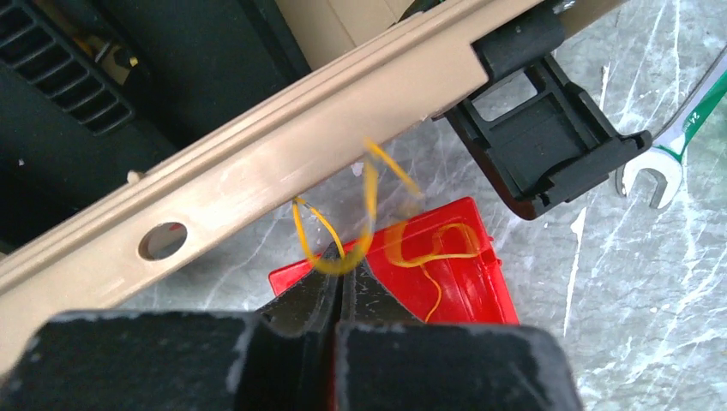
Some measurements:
> From this vantage point, how far off is the spot at 195,266?
0.273 meters
> Determine the distance from the spot at 195,266 to the spot at 68,306.
0.178 meters
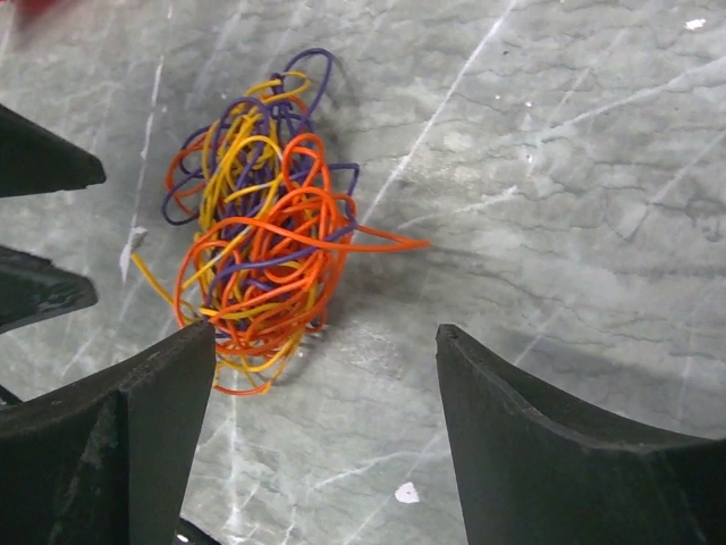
> From this vantage point, how far off is the spot at 96,335?
0.264 meters
> Determine the distance from the spot at 555,488 to the spot at 261,460.
0.179 meters
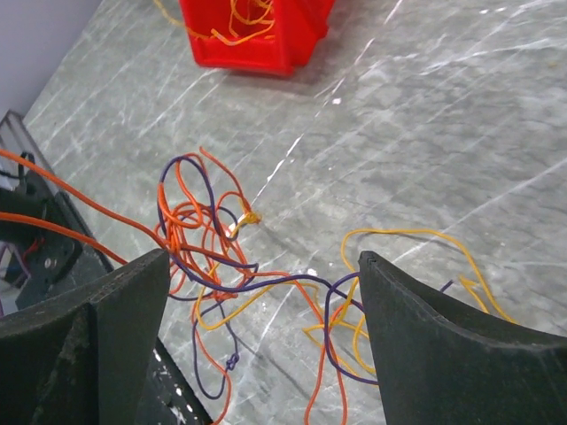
> From this vantage point, how far off is the spot at 244,334?
0.295 meters
> Determine the distance from the spot at 519,237 to the spot at 244,334.
0.197 meters
